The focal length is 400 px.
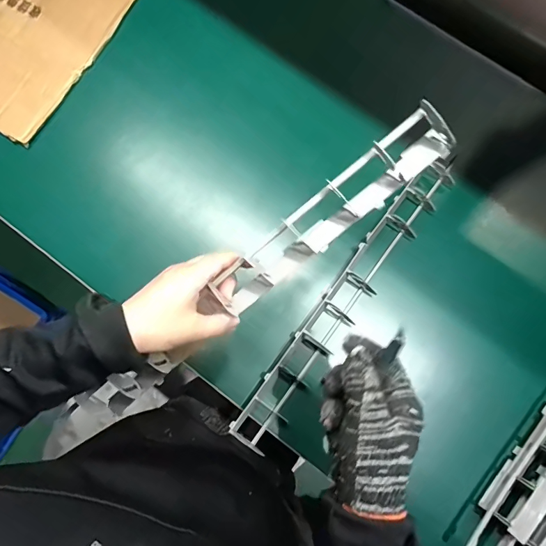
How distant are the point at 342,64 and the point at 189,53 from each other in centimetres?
28.6

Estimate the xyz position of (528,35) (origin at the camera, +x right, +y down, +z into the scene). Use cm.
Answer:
(41.5, -38.5, 65.2)

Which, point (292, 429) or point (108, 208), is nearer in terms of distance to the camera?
point (292, 429)

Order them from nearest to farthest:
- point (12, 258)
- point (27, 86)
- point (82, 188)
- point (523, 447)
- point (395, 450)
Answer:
point (395, 450) < point (523, 447) < point (27, 86) < point (82, 188) < point (12, 258)

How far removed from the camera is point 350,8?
69.4 cm

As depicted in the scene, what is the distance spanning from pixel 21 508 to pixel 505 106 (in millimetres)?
838

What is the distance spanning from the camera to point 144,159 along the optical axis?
2.242 feet

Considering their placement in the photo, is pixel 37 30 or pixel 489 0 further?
pixel 489 0

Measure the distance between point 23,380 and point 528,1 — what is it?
2.802 feet

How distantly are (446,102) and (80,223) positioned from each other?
0.69 m

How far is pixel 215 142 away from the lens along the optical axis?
741mm

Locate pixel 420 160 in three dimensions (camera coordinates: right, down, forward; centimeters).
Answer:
(12.6, -9.6, 34.1)

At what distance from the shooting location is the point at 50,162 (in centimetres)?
58.0

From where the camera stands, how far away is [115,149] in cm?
64.0

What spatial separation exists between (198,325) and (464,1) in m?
0.70

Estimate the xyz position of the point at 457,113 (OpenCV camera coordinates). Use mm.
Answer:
(346, -298, 752)

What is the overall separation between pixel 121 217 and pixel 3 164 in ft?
0.64

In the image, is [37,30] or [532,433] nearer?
[532,433]

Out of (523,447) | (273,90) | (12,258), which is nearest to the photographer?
(523,447)

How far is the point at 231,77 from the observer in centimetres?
69.9

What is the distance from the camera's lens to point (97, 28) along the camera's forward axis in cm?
57.5

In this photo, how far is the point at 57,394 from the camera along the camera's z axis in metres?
0.33

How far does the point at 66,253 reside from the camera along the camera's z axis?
678mm
